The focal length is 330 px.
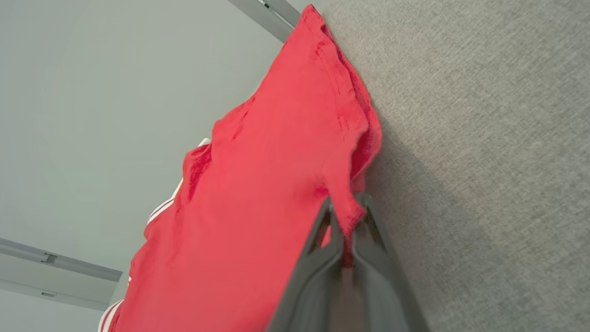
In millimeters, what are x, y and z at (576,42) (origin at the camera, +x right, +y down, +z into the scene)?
(109, -48, 116)

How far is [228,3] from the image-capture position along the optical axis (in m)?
0.71

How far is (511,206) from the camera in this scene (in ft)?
0.37

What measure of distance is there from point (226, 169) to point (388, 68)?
0.650ft

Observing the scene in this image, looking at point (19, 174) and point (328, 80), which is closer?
point (328, 80)

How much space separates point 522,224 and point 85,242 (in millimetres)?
1242

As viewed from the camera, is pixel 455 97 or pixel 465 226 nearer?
pixel 465 226

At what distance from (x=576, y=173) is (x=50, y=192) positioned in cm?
114.7

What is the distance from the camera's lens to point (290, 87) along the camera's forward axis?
29.4 cm

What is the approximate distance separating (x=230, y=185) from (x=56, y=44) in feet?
2.18

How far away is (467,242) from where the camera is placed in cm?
12.1

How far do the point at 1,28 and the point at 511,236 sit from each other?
94.0 centimetres

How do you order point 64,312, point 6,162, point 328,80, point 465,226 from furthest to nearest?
point 64,312
point 6,162
point 328,80
point 465,226

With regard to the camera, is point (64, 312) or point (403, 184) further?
point (64, 312)

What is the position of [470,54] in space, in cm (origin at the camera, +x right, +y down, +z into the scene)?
(8.6, -5.5, 15.5)

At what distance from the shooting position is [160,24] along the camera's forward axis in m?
0.73

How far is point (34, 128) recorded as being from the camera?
0.85 meters

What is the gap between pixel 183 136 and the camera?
894 mm

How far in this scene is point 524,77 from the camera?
128 millimetres

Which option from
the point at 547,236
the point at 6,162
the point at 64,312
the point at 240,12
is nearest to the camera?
the point at 547,236

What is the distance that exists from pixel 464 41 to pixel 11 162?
42.61 inches

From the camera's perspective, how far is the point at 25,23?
0.71 metres

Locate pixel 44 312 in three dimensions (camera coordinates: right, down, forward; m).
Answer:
(-0.718, 0.422, 0.998)
